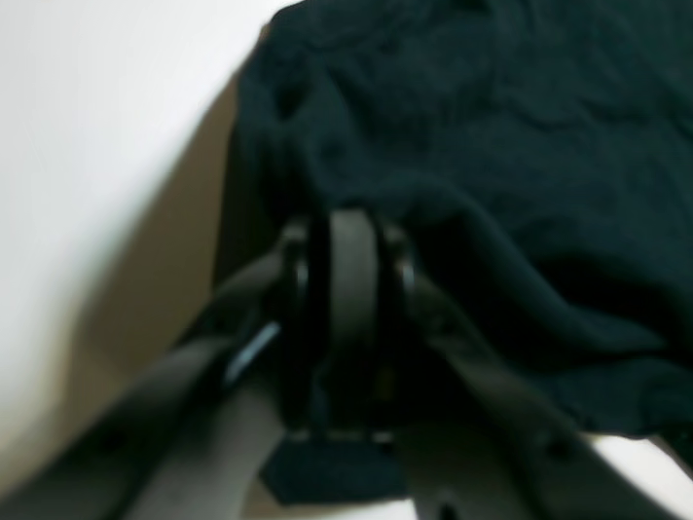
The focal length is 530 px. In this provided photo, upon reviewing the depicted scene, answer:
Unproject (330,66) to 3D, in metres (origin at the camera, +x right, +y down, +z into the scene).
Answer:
(-0.007, -0.078, 0.217)

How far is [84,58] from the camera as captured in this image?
0.612 feet

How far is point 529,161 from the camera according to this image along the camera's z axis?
0.256 meters

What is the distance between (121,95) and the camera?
190 millimetres

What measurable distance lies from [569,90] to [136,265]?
23.0 cm

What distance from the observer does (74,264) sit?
0.561 feet

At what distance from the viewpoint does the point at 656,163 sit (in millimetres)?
298

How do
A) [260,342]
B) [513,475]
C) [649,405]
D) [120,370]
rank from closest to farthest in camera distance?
[513,475]
[260,342]
[120,370]
[649,405]

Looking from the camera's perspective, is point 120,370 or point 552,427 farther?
point 120,370

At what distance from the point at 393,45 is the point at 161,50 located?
0.319 ft

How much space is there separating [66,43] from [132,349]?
0.360ft

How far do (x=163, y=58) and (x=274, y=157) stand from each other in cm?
5.9

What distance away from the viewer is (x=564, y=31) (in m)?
0.285

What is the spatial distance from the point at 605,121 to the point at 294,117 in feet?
0.598

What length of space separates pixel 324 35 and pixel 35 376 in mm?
166

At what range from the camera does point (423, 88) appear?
0.757ft

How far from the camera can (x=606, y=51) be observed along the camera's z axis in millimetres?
295

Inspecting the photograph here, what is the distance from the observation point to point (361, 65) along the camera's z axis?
22.3 centimetres

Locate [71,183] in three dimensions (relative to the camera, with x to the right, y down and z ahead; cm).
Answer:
(-9.3, -2.6, 17.6)

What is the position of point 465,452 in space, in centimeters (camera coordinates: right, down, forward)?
(1.6, 2.6, 7.2)

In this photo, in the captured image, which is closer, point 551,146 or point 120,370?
point 120,370

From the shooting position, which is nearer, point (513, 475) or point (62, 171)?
point (513, 475)

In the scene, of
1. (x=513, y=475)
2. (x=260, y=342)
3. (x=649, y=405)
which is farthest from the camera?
(x=649, y=405)
